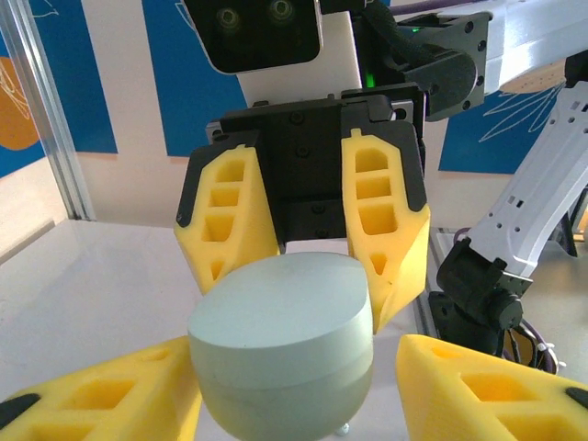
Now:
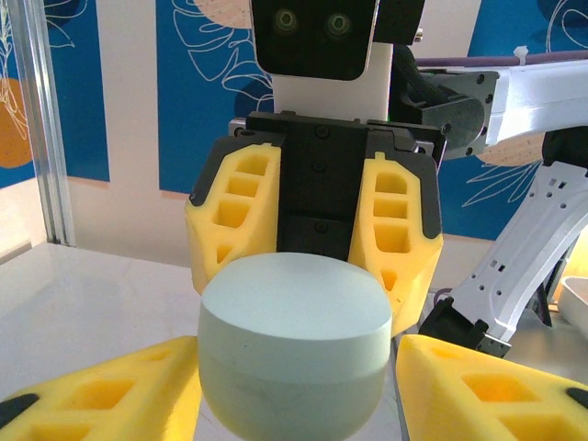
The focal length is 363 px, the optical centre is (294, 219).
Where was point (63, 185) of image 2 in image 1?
[74, 161]
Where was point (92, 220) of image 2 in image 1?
[107, 193]
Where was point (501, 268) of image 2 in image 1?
[519, 204]
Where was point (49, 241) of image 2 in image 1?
[70, 217]
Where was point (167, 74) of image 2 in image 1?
[158, 33]
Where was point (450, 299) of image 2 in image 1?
[467, 240]
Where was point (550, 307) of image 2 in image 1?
[576, 237]
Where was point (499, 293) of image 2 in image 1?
[517, 230]
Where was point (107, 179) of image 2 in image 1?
[115, 151]
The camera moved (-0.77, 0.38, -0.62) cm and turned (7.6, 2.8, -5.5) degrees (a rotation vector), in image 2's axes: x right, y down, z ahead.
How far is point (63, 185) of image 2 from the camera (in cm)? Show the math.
Same point in image 1: (74, 161)
Lens distortion: small
Without the rotation = (74, 161) rotated by (-7.6, -2.8, 5.5) degrees = (57, 187)
Shift in x = 57 - 63 = -6 px, too small to triangulate
Depth ≈ 76.9 cm
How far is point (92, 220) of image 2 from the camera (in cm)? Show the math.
Same point in image 1: (107, 193)
Lens distortion: small
Without the rotation = (107, 193) rotated by (-7.6, -2.8, 5.5) degrees = (86, 222)
Shift in x = 86 - 92 = -6 px, too small to triangulate
Depth ≈ 80.2 cm
